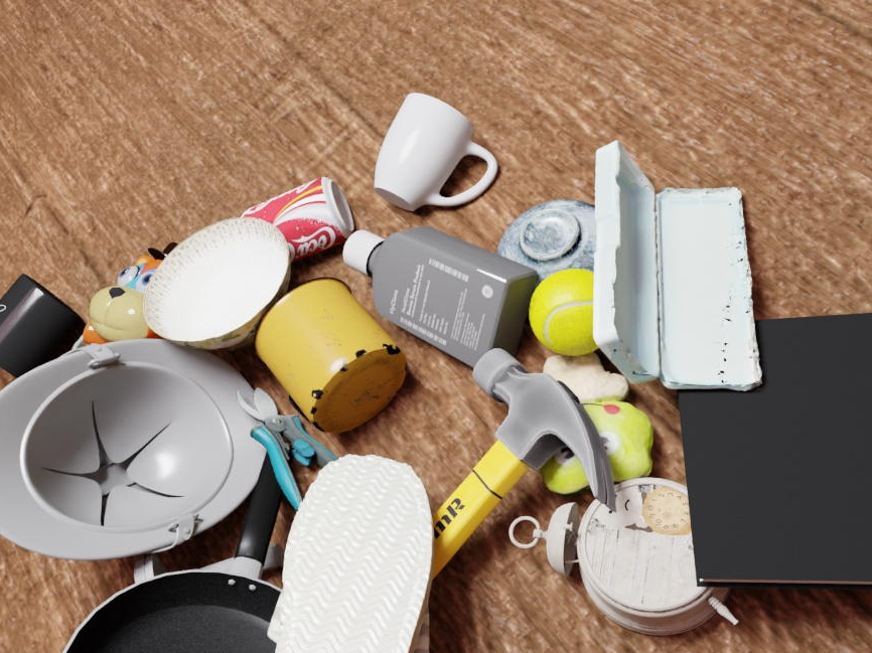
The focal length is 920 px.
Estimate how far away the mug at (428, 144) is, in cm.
85.1
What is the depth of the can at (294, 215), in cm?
88.3
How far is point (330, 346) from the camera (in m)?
0.741
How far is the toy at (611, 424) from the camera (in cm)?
69.8
